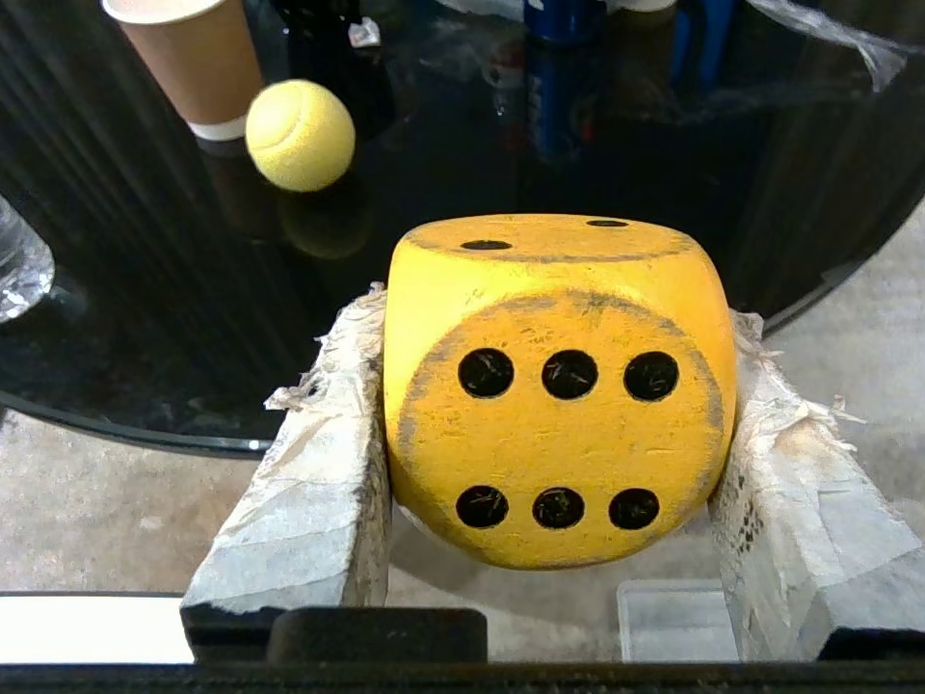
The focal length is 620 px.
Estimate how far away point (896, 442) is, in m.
0.746
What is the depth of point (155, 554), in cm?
72.2
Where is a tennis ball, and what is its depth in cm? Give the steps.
Location: (298, 123)
Endpoints: (300, 79), (300, 192)
Size in the image = 192 - 79 = 113 px
Real size: about 6.5 cm
Distance = focal length * real size / size in the image = 620 * 6.5 / 113 = 35.7 cm
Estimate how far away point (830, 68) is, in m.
0.453
